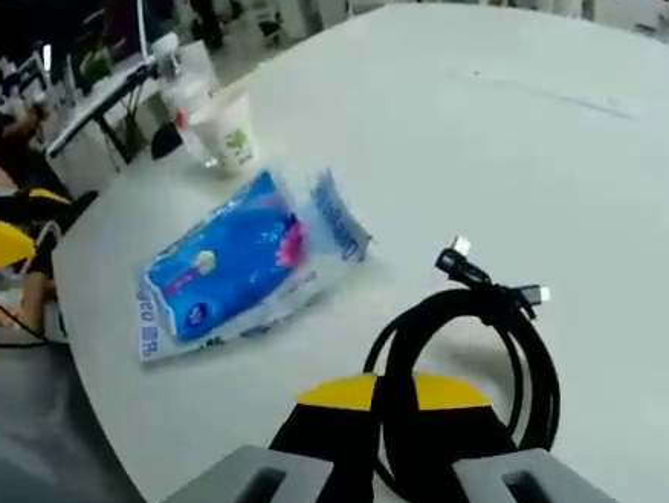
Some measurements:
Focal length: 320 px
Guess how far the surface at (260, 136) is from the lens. roughly 40.3 cm
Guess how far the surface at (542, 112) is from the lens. roughly 28.6 cm
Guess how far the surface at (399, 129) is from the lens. roughly 32.8 cm
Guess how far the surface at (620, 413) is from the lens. roughly 11.1 cm
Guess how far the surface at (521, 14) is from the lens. roughly 57.3 cm
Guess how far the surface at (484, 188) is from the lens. roughly 24.2 cm
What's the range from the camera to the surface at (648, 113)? roughly 23.5 cm
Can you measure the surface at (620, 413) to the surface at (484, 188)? roughly 20.2 cm
